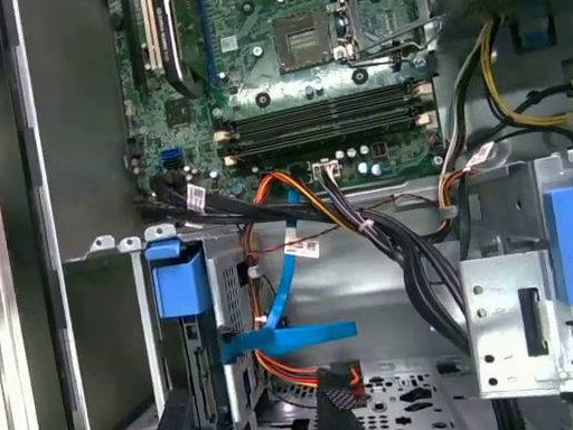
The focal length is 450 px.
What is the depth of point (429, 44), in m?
0.318
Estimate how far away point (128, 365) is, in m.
0.321
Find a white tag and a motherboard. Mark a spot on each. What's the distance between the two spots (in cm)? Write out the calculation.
White tag: pixel (194, 192), depth ≈ 29.4 cm
Motherboard: pixel (259, 68), depth ≈ 35.2 cm
Offset in the image plane ≈ 11.4 cm
Depth offset = 35.2 - 29.4 = 5.8 cm
Straight-line distance = sqrt(offset in the image plane^2 + depth offset^2) = sqrt(11.4^2 + 5.8^2) = 12.8 cm
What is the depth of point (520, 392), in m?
0.185
